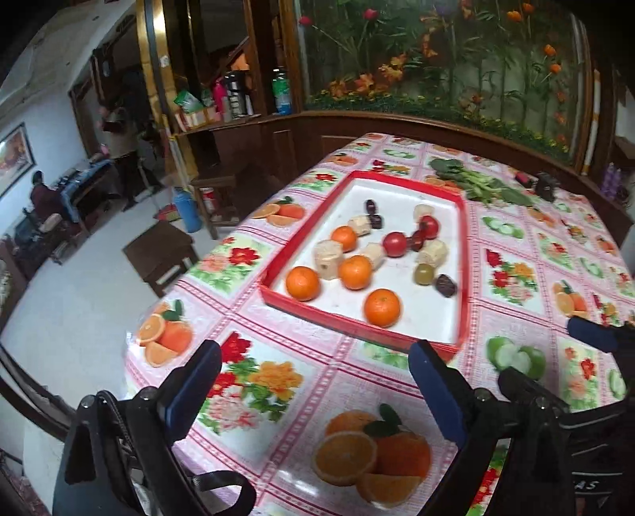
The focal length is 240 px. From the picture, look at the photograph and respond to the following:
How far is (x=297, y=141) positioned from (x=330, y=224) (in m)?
1.312

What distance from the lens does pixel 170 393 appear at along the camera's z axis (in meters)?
0.067

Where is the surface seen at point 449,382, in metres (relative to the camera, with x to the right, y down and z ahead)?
(0.050, 0.040, 0.073)

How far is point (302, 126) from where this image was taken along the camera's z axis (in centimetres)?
130.9

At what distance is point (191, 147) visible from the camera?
1.646 metres

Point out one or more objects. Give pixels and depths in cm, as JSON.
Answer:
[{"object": "desk", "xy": [277, 357], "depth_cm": 20.9}]

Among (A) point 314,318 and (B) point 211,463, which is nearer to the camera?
(B) point 211,463

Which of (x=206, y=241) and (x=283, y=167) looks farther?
(x=206, y=241)

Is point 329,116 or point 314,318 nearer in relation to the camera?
point 314,318

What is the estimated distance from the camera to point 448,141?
1019 mm

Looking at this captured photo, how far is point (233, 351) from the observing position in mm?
213

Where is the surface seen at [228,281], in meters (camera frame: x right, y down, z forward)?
(-0.102, 0.010, 0.275)

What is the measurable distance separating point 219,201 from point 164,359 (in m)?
1.549

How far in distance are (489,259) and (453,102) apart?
4.022 feet

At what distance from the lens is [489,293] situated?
0.769 feet

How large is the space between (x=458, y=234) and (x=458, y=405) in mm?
307

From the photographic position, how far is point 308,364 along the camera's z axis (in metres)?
0.203

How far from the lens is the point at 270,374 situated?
0.640 feet
